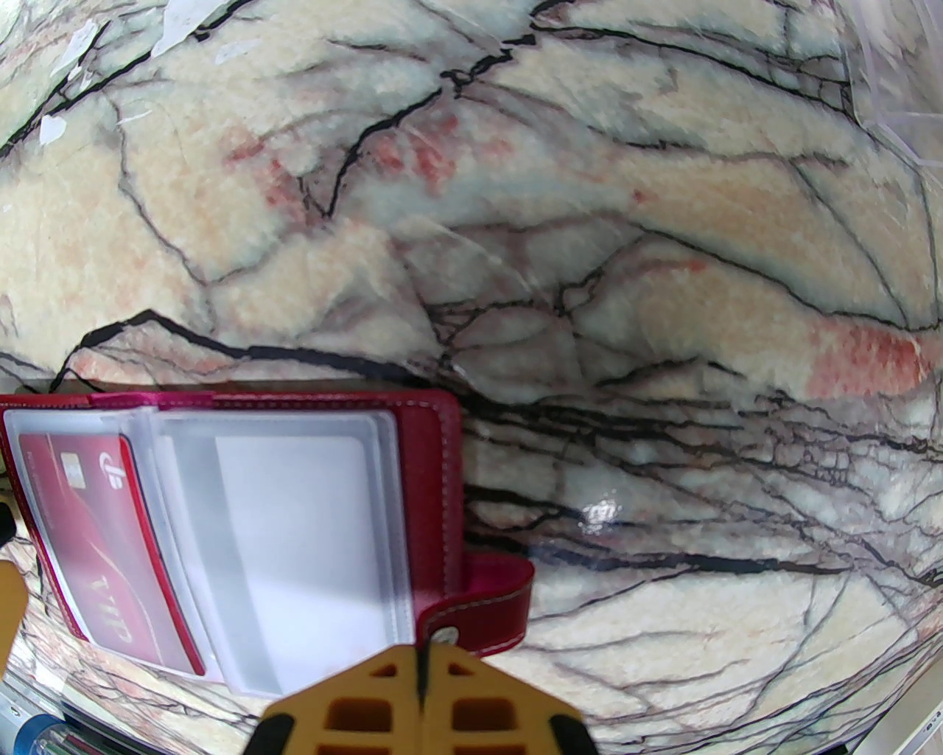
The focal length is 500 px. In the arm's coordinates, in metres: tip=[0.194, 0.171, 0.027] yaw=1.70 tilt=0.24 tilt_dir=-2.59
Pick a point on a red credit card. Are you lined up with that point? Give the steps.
Red credit card: pixel (83, 478)
Going straight down, the gripper lands at: (438, 611)
Offset right in the image ≈ -0.103 m
Offset up in the image ≈ 0.014 m
Image right, in the arm's axes = (cos(yaw), sin(yaw)) = (cos(1.70), sin(1.70)) = (-0.129, 0.992)
Image up, in the arm's axes = (-sin(yaw), cos(yaw)) = (-0.992, -0.129)
Move = offset right * image right + offset up * image up = -0.103 * (-0.129, 0.992) + 0.014 * (-0.992, -0.129) = (-0.001, -0.104) m
Goal = tip + move = (0.194, 0.171) + (-0.001, -0.104) = (0.193, 0.067) m
Length of the move = sqrt((-0.001)^2 + (-0.104)^2) = 0.104 m
Lined up (within 0.02 m)? 0.104 >= 0.02, so no
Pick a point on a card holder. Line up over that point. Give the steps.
Card holder: pixel (267, 541)
Going straight down, the gripper lands at: (438, 611)
Offset right in the image ≈ -0.043 m
Offset up in the image ≈ 0.005 m
Image right, in the arm's axes = (cos(yaw), sin(yaw)) = (cos(1.70), sin(1.70)) = (-0.129, 0.992)
Image up, in the arm's axes = (-sin(yaw), cos(yaw)) = (-0.992, -0.129)
Move = offset right * image right + offset up * image up = -0.043 * (-0.129, 0.992) + 0.005 * (-0.992, -0.129) = (0.001, -0.043) m
Goal = tip + move = (0.194, 0.171) + (0.001, -0.043) = (0.195, 0.128) m
Length of the move = sqrt(0.001^2 + (-0.043)^2) = 0.043 m
Already lined up (within 0.02 m)? 0.043 >= 0.02, so no
